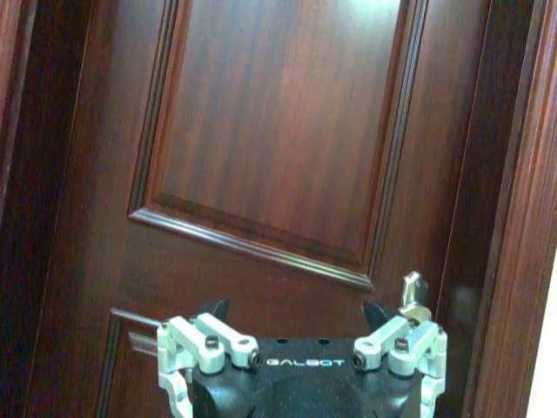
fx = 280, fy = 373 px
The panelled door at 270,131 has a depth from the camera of 47.6 cm.
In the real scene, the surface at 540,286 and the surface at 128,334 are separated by 62.4 cm, point to point.
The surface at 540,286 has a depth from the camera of 39.1 cm.
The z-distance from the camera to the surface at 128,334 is 46.9 cm.
